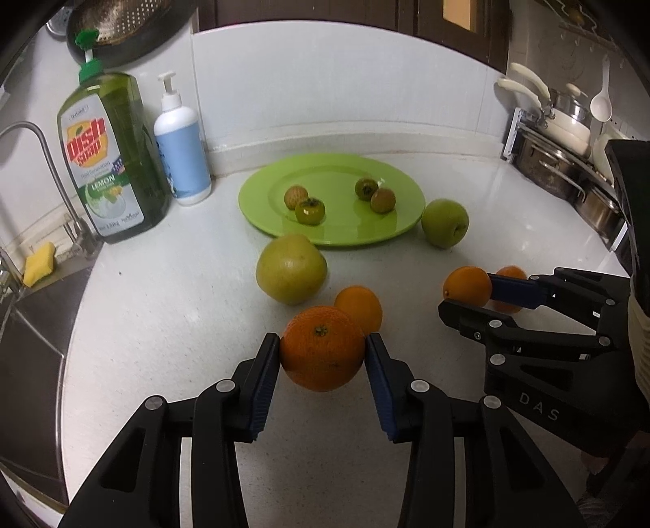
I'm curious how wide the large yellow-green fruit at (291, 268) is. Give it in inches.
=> 1.9 in
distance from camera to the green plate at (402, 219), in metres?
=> 0.240 m
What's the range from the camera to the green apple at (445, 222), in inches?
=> 8.3 in
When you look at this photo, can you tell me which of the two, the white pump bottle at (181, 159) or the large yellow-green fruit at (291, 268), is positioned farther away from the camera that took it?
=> The white pump bottle
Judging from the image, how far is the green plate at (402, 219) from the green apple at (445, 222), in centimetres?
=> 4.6 cm
